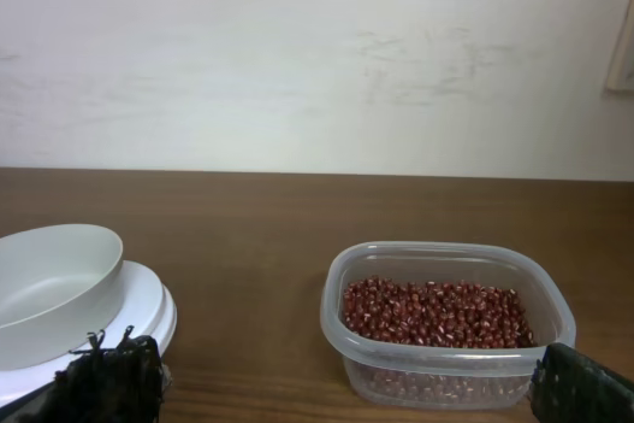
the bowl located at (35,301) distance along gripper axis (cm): 17.4
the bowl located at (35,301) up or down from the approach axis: down
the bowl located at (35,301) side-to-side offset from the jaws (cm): left: 25.1
